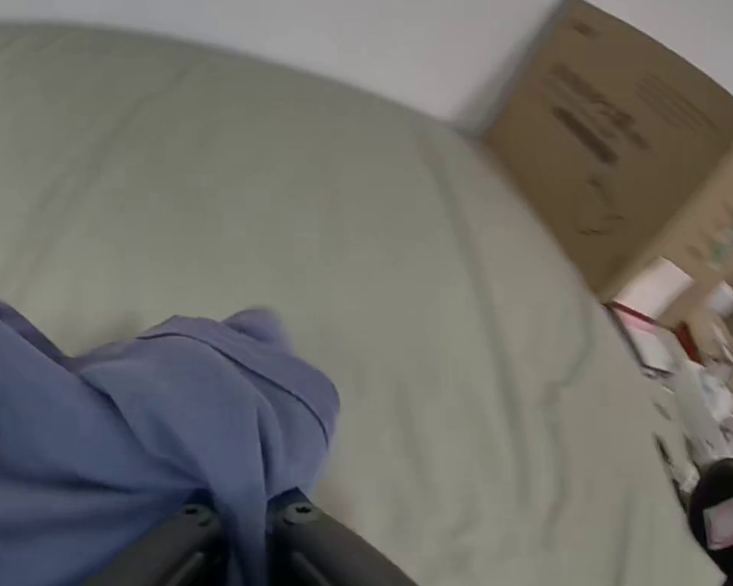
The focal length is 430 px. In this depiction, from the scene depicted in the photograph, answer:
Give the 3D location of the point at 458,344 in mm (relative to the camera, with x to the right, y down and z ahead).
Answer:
(101, 54, 465)

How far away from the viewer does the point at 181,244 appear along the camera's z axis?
362 millimetres

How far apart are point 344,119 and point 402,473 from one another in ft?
2.110

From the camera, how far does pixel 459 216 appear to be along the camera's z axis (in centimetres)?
69.8

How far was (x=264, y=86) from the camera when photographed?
0.717m

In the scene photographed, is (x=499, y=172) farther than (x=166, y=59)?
Yes

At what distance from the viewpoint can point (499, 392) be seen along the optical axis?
44.7 cm

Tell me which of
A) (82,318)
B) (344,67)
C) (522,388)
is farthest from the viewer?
(344,67)

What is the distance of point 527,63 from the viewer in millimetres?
1027

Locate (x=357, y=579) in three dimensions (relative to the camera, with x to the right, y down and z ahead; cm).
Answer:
(0.1, 5.1, 6.7)

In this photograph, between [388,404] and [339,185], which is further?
[339,185]

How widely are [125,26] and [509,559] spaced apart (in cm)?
104.6

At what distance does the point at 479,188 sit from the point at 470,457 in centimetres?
61.8

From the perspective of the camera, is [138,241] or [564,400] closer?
[138,241]

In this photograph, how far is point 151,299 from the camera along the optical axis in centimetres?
30.8

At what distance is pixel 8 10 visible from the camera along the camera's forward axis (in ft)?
1.756

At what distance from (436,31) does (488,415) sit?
88.6cm

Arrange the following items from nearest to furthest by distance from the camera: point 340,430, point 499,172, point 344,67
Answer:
1. point 340,430
2. point 344,67
3. point 499,172

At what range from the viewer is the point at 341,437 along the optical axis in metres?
0.317

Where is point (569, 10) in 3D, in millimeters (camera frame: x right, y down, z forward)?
(565, -698, 897)

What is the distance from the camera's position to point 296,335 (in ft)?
1.182

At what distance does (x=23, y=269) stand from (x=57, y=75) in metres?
0.410

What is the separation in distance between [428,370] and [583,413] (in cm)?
26.2
